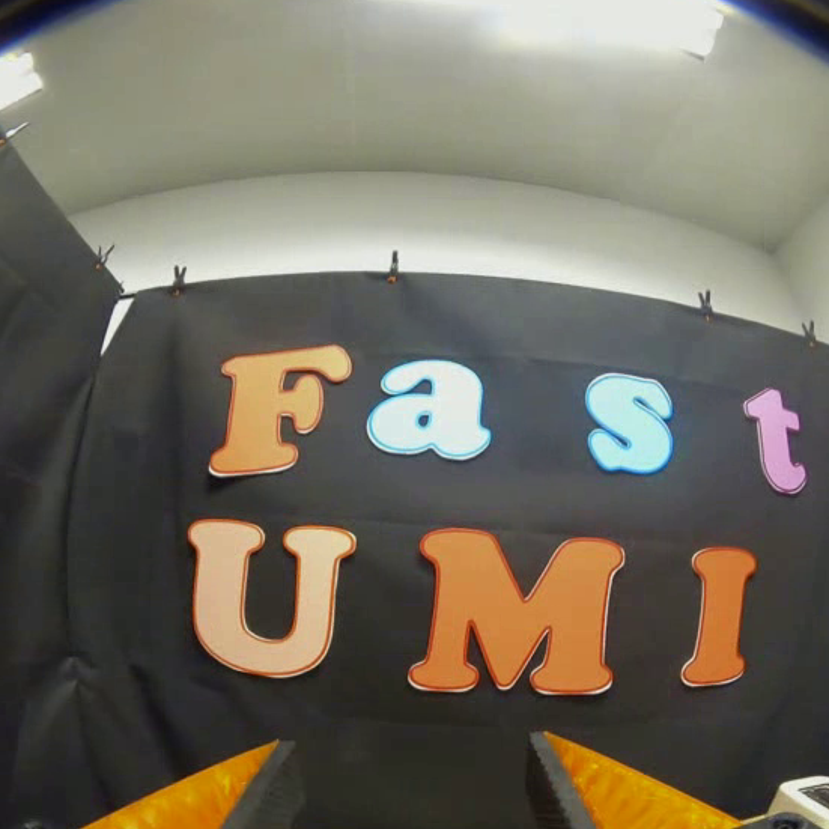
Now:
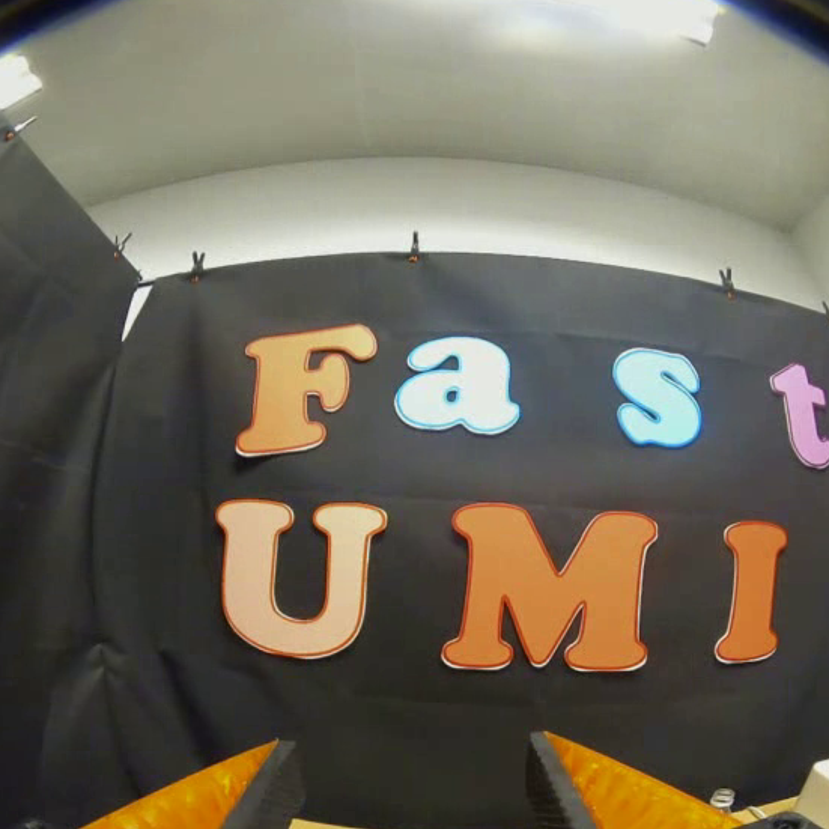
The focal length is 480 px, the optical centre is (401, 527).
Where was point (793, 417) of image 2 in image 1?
[766, 442]
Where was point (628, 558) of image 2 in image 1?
[594, 584]
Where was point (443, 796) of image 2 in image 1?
[409, 813]
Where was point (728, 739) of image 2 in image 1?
[694, 761]
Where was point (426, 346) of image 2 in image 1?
[400, 369]
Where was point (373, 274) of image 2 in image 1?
[351, 294]
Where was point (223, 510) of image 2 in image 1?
[195, 529]
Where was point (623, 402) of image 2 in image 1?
[594, 428]
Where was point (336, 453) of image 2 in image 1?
[307, 475]
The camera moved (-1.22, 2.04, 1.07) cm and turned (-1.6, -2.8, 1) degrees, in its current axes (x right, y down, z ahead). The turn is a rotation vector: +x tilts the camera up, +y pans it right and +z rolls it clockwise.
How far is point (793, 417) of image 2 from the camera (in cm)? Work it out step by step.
Same point in image 1: (766, 442)
Lens distortion: too large to triangulate
Depth ≈ 68.8 cm
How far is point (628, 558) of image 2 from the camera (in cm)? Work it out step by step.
Same point in image 1: (594, 584)
Lens distortion: too large to triangulate
Depth ≈ 69.0 cm
